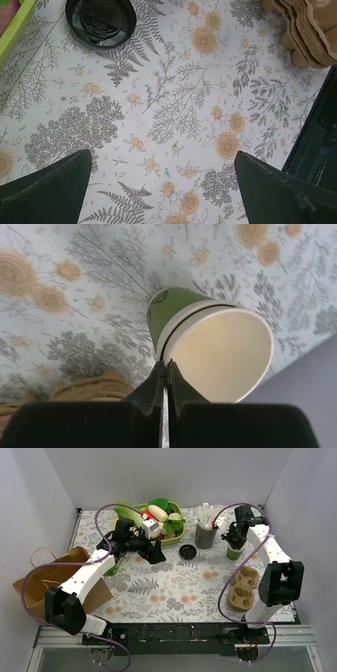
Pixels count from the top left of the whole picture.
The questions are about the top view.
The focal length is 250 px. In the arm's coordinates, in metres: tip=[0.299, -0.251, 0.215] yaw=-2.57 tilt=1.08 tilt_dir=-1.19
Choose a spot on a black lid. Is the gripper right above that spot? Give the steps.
Black lid: pixel (100, 16)
Spot straight below the gripper: (115, 164)
Gap right in the image ≈ -0.031 m
Gap up in the image ≈ 0.202 m
Image right, in the arm's axes = (cos(yaw), sin(yaw)) = (cos(-2.57), sin(-2.57)) = (-0.841, -0.541)
Image up, in the arm's axes = (-sin(yaw), cos(yaw)) = (0.541, -0.841)
Move = gap right · image right + gap up · image up = -0.031 · (-0.841, -0.541) + 0.202 · (0.541, -0.841) = (0.135, -0.153) m
Target = tip + move = (0.299, -0.251) + (0.135, -0.153) = (0.434, -0.404) m
Distance to move = √(0.135² + (-0.153)²) = 0.204 m
Lined up (within 0.02 m)? 0.204 ≥ 0.02, so no
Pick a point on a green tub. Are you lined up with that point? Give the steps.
Green tub: pixel (12, 29)
Spot straight below the gripper: (115, 164)
Gap right in the image ≈ -0.116 m
Gap up in the image ≈ 0.123 m
Image right, in the arm's axes = (cos(yaw), sin(yaw)) = (cos(-2.57), sin(-2.57)) = (-0.841, -0.541)
Image up, in the arm's axes = (-sin(yaw), cos(yaw)) = (0.541, -0.841)
Move = gap right · image right + gap up · image up = -0.116 · (-0.841, -0.541) + 0.123 · (0.541, -0.841) = (0.164, -0.041) m
Target = tip + move = (0.299, -0.251) + (0.164, -0.041) = (0.463, -0.292) m
Distance to move = √(0.164² + (-0.041)²) = 0.169 m
Lined up (within 0.02 m)? 0.169 ≥ 0.02, so no
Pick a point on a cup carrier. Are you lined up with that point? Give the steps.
Cup carrier: pixel (314, 17)
Spot straight below the gripper: (115, 164)
Gap right in the image ≈ 0.299 m
Gap up in the image ≈ 0.237 m
Image right, in the arm's axes = (cos(yaw), sin(yaw)) = (cos(-2.57), sin(-2.57)) = (-0.841, -0.541)
Image up, in the arm's axes = (-sin(yaw), cos(yaw)) = (0.541, -0.841)
Move = gap right · image right + gap up · image up = 0.299 · (-0.841, -0.541) + 0.237 · (0.541, -0.841) = (-0.123, -0.361) m
Target = tip + move = (0.299, -0.251) + (-0.123, -0.361) = (0.176, -0.612) m
Distance to move = √((-0.123)² + (-0.361)²) = 0.381 m
Lined up (within 0.02 m)? 0.381 ≥ 0.02, so no
